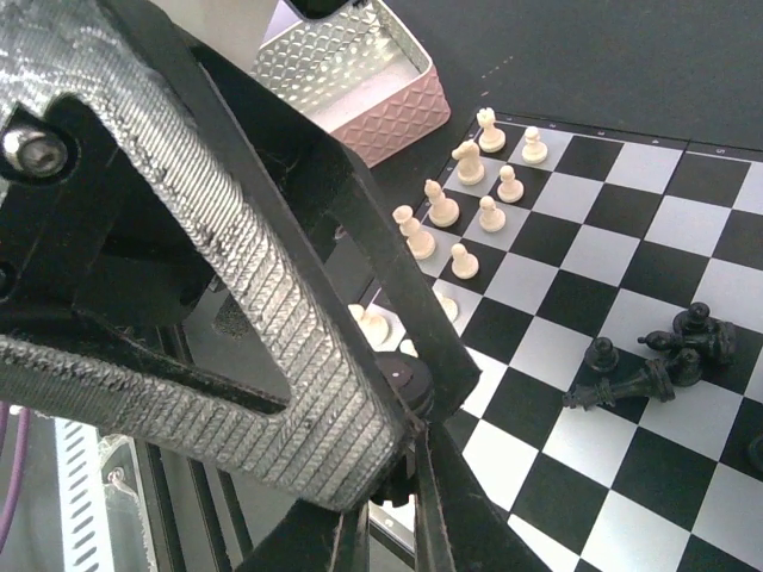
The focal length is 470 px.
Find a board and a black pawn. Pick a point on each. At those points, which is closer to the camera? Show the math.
Board: pixel (632, 227), depth ≈ 25.5 cm
Black pawn: pixel (602, 356), depth ≈ 22.0 cm
Comparison: 22.0 < 25.5
Closer: black pawn
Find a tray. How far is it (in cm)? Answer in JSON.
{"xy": [351, 70], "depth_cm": 46.4}
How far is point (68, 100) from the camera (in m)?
0.065
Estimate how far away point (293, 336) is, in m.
0.065
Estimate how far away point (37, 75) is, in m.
0.063
